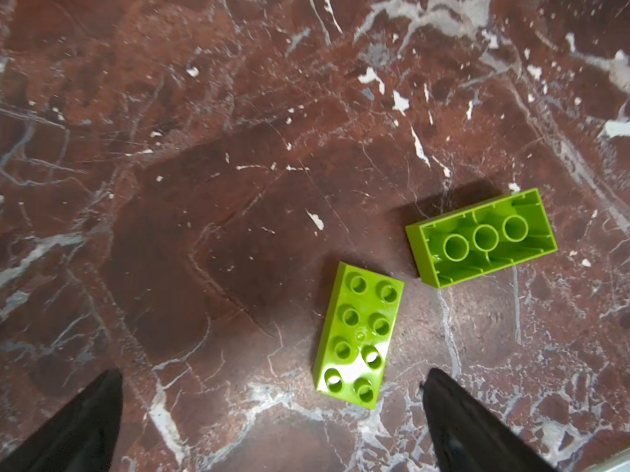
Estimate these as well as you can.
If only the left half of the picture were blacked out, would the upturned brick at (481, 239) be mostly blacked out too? no
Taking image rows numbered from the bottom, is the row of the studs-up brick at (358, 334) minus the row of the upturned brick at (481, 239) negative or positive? negative
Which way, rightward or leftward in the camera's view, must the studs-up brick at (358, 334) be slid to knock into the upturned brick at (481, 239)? rightward
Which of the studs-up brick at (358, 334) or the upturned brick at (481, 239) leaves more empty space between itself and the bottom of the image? the upturned brick
